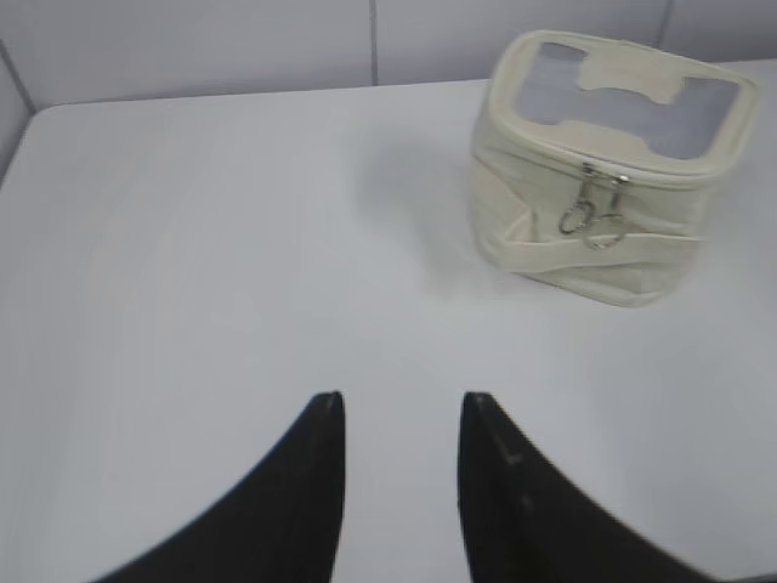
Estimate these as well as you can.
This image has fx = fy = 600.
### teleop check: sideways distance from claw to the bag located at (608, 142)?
Roughly 5.5 inches right for the bag located at (608, 142).

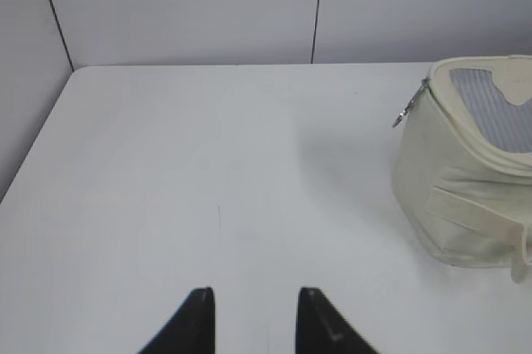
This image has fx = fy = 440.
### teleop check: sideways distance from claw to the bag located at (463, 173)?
Roughly 6.9 inches right for the bag located at (463, 173).

